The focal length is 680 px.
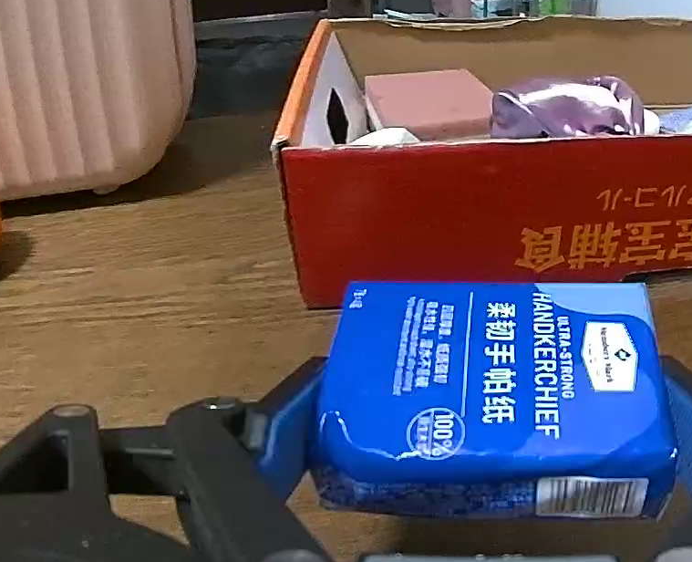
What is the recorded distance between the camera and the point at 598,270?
263 mm

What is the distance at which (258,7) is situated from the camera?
440.2 cm

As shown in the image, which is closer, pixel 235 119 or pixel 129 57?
pixel 129 57

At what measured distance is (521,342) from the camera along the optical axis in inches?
5.30

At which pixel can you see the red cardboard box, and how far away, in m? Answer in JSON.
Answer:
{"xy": [626, 214], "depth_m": 0.247}

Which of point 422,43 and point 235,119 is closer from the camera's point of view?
point 422,43

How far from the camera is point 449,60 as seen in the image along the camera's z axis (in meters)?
0.438

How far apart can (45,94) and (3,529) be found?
1.053ft

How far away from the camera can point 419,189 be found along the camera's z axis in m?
0.244

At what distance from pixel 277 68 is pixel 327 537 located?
103.1cm

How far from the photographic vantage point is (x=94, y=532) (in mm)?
68

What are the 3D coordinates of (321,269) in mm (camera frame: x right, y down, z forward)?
(-10, -4, 266)

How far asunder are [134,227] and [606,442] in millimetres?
294

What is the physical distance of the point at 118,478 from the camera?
0.101m

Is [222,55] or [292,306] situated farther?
[222,55]

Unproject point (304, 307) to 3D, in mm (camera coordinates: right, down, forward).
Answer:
(-17, 11, 281)

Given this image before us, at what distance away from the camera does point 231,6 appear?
14.363 ft

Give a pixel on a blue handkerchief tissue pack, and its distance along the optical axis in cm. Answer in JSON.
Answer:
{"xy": [499, 392], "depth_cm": 12.6}

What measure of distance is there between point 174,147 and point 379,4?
266.2cm

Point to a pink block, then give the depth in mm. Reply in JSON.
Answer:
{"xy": [430, 100], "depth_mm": 389}
